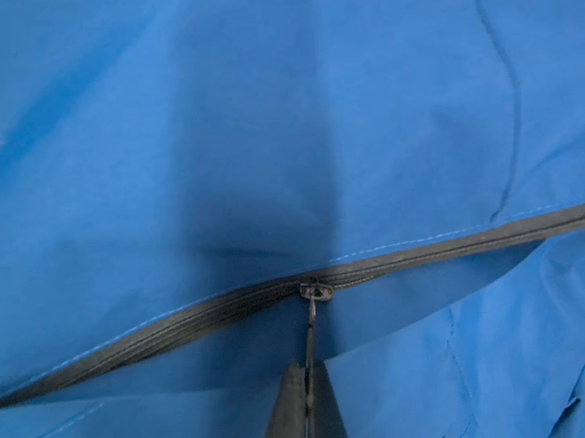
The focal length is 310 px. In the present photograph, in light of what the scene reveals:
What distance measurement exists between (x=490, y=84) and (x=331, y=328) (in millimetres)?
91

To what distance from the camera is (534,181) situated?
0.091 meters

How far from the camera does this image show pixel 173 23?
7.6 centimetres

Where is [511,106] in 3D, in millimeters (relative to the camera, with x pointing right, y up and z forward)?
(64, 31, 86)

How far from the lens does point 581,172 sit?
0.090 meters

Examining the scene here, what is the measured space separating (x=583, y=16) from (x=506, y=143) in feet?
0.122

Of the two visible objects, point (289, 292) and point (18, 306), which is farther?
point (289, 292)

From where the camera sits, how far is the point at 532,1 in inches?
3.16

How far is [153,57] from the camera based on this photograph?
7.8 centimetres

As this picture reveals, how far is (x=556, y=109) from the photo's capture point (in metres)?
0.086

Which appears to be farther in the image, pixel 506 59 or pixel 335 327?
pixel 335 327

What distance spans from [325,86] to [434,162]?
40 mm

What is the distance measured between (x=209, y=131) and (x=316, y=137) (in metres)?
0.030

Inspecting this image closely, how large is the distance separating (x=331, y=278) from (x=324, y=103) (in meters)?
0.061

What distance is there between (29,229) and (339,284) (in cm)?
9.5

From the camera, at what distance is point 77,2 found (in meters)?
0.072

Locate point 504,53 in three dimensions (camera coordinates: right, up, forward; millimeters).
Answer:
(60, 44, 83)

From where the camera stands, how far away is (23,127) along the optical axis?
77mm

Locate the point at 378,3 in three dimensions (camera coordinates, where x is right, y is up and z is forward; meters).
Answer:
(0.023, 0.053, 0.080)

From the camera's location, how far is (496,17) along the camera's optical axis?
81 millimetres
